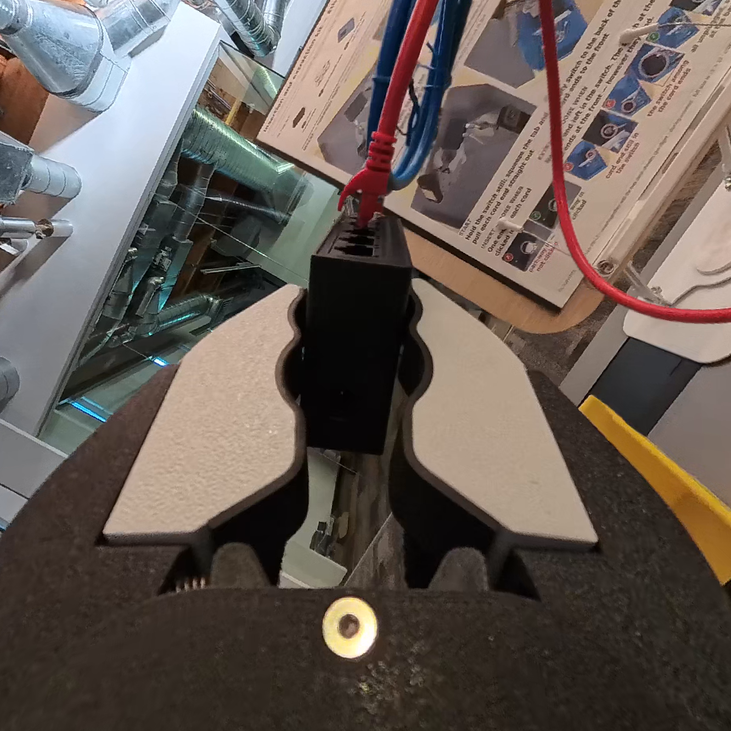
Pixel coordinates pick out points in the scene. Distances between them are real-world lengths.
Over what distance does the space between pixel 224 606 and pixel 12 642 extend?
0.025m

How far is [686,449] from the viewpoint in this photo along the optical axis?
379mm

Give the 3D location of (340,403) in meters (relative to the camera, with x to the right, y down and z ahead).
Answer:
(-0.007, 0.008, 0.116)

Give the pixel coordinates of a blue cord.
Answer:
(443, 35)

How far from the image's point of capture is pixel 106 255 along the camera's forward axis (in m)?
2.696

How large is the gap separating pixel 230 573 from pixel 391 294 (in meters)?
0.065

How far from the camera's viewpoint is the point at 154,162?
2526 millimetres

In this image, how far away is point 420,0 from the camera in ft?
0.314

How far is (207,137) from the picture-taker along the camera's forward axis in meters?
3.736

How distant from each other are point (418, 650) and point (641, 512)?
0.041 meters

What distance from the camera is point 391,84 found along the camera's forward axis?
0.355 ft

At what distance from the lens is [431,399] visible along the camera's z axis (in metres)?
0.087

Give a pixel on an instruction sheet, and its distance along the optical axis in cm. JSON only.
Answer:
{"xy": [627, 86], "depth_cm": 33.9}

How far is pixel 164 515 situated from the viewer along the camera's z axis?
67 mm

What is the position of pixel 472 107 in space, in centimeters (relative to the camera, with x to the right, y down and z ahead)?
(9.7, -23.9, 38.0)

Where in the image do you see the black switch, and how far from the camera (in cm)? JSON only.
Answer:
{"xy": [356, 337], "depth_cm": 10.7}

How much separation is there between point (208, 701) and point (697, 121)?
1.461 feet

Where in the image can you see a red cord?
(552, 110)
